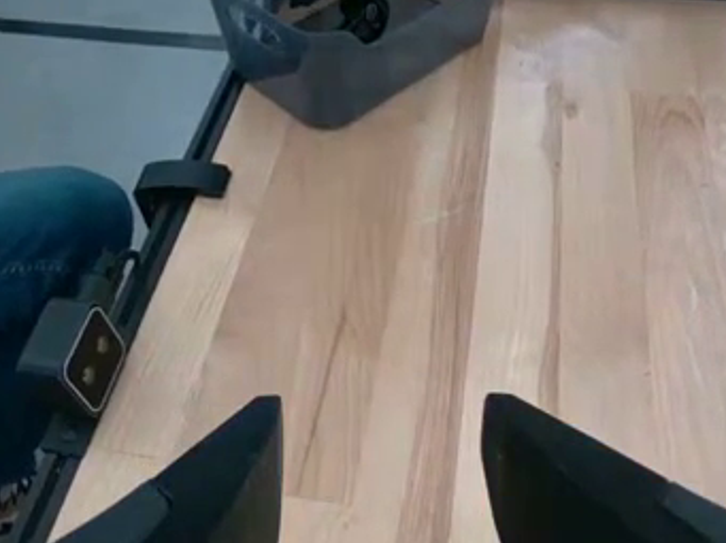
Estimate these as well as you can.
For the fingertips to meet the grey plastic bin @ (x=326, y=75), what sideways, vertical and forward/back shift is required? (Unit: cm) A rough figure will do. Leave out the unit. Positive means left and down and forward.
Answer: 0, -4, 38
